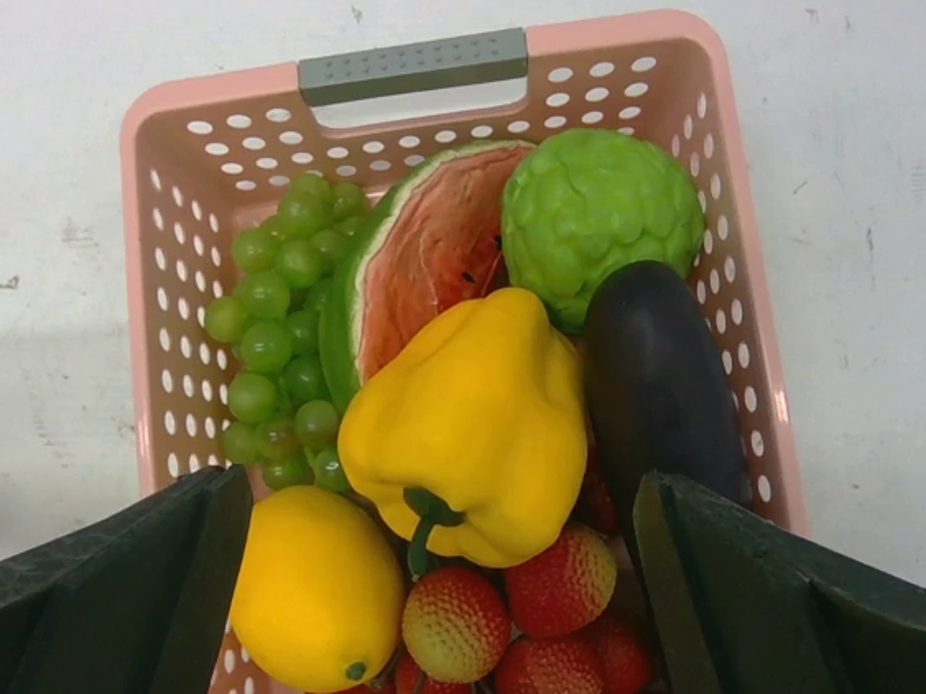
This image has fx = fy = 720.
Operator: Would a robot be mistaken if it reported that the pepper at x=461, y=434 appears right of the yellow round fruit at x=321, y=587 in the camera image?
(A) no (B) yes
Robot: A
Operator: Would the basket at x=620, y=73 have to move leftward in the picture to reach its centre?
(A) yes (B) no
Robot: A
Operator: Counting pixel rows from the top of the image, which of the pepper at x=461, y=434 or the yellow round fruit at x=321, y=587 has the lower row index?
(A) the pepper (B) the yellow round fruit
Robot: A
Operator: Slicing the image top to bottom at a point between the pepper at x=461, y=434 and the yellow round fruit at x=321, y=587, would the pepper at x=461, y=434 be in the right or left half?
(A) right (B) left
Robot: A
